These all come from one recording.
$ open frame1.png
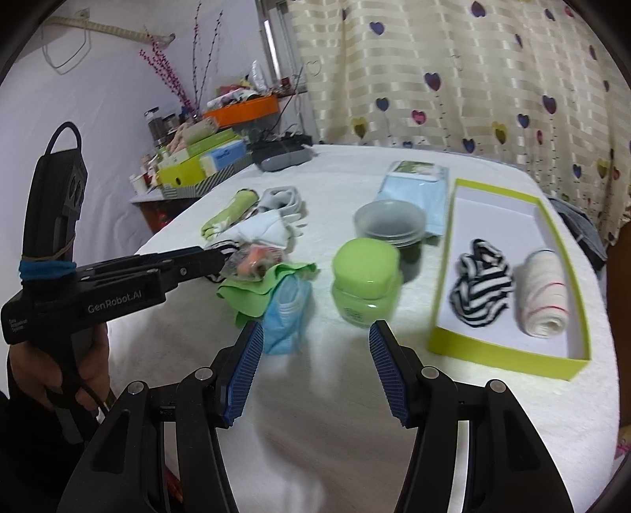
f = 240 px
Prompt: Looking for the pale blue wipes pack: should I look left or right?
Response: Right.

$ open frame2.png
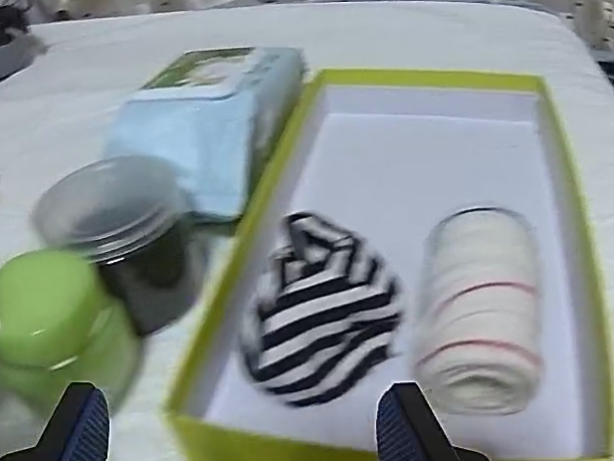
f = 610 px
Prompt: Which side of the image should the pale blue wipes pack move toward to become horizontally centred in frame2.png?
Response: Right.

